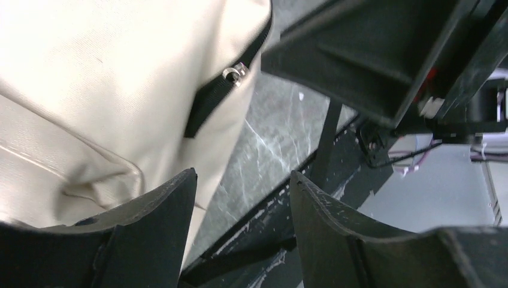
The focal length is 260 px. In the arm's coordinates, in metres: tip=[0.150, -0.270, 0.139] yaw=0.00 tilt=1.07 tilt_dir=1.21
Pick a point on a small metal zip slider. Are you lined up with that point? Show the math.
Small metal zip slider: pixel (233, 74)
Spot straight below the gripper: (178, 170)
Offset right in the picture: about 0.003 m
Offset up in the picture: about 0.065 m
Picture right, in the arm's axes = (cos(yaw), sin(yaw)) = (cos(0.00), sin(0.00)) = (1.000, 0.000)
Picture up, in the arm's axes = (-sin(yaw), cos(yaw)) = (0.000, 1.000)
Move = offset right * picture right + offset up * picture up = 0.003 * (1.000, 0.000) + 0.065 * (0.000, 1.000) = (0.003, 0.065) m
Target = tip + move = (0.150, -0.270) + (0.003, 0.065) = (0.153, -0.205) m
Length of the move = sqrt(0.003^2 + 0.065^2) = 0.065 m
Lined up (within 0.02 m)? 0.065 >= 0.02, so no
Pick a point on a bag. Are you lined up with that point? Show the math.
Bag: pixel (129, 73)
Spot straight below the gripper: (178, 170)
Offset right in the picture: about -0.060 m
Offset up in the picture: about 0.053 m
Picture right, in the arm's axes = (cos(yaw), sin(yaw)) = (cos(0.00), sin(0.00)) = (1.000, 0.000)
Picture up, in the arm's axes = (-sin(yaw), cos(yaw)) = (0.000, 1.000)
Move = offset right * picture right + offset up * picture up = -0.060 * (1.000, 0.000) + 0.053 * (0.000, 1.000) = (-0.060, 0.053) m
Target = tip + move = (0.150, -0.270) + (-0.060, 0.053) = (0.090, -0.217) m
Length of the move = sqrt((-0.060)^2 + 0.053^2) = 0.080 m
Lined up (within 0.02 m)? 0.080 >= 0.02, so no
